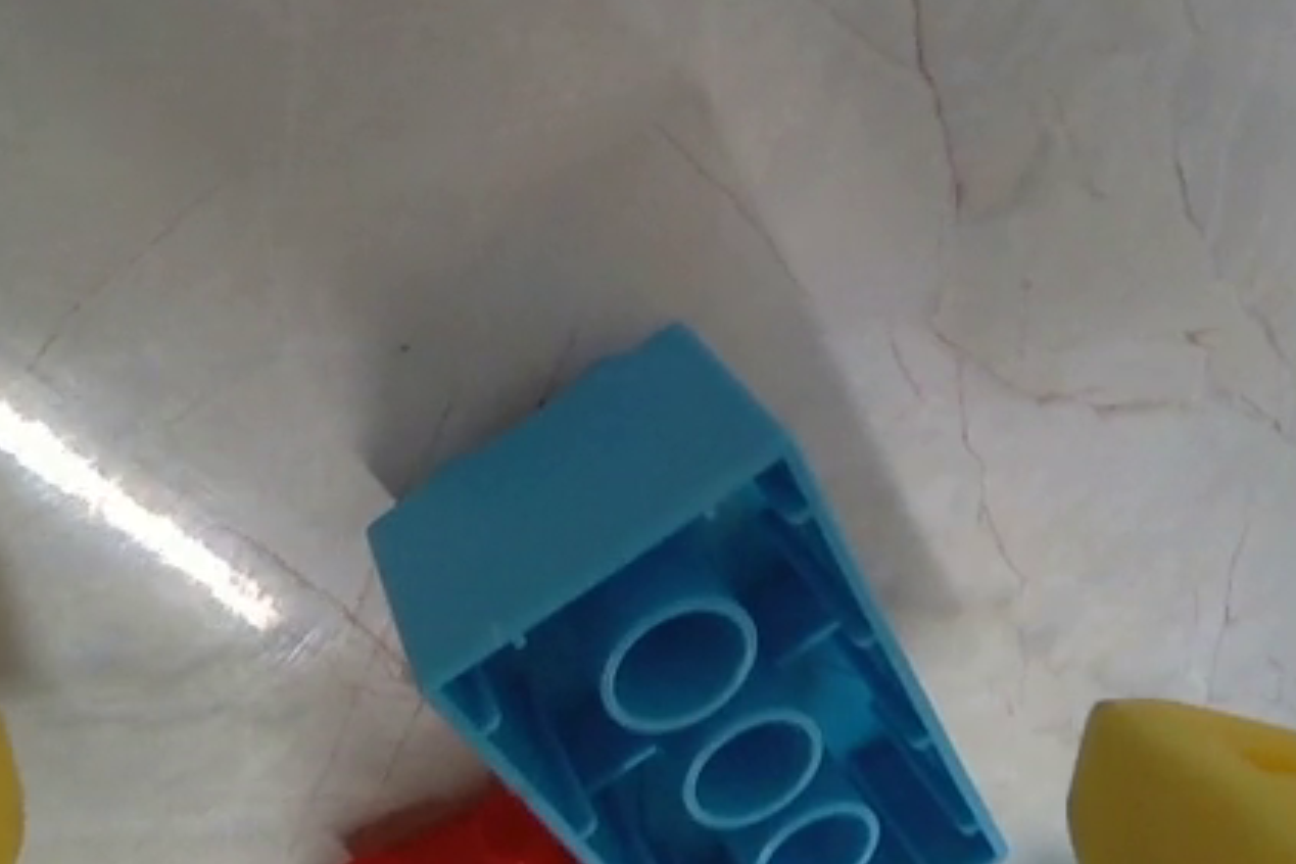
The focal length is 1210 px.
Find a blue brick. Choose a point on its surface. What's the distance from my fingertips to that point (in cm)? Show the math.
Where the fingertips would meet: at (544, 765), depth: about 9.3 cm
Blue brick: at (635, 614), depth: about 8.8 cm
Forward = object depth - fingertip depth = 8.8 - 9.3 = -0.5 cm
Right of the fingertips: about 0.7 cm
Down from the fingertips: about -1.3 cm
Total distance = sqrt(forward^2 + right^2 + down^2) = sqrt((-0.5)^2 + 0.7^2 + (-1.3)^2) = 1.6 cm
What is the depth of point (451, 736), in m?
0.119
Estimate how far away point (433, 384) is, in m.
0.100
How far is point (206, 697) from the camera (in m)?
0.107
